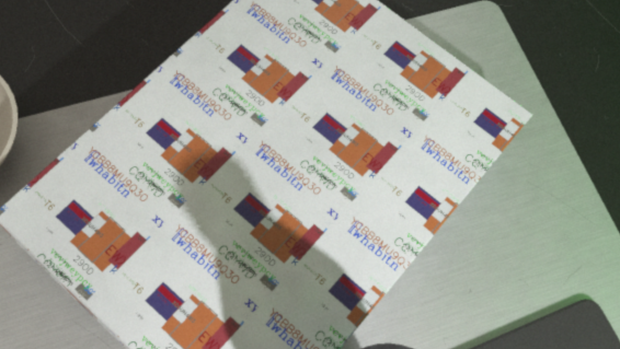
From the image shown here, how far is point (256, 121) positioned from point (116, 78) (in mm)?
131

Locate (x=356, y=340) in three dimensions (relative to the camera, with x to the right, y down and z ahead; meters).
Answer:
(0.029, 0.105, 0.471)

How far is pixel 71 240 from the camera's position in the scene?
416 mm

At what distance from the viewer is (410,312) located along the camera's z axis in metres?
0.481

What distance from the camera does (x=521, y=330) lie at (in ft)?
1.564

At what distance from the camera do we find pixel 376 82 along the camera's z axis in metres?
0.476

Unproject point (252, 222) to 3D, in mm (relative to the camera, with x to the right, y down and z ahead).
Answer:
(-34, 28, 431)

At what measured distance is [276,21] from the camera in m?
0.485

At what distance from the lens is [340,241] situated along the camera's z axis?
433 mm

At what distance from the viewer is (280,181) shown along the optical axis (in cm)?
44.3

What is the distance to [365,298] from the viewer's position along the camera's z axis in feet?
1.386

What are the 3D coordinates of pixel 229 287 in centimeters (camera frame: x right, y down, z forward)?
(-4.6, 6.4, 41.6)

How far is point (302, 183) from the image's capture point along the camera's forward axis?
0.444m
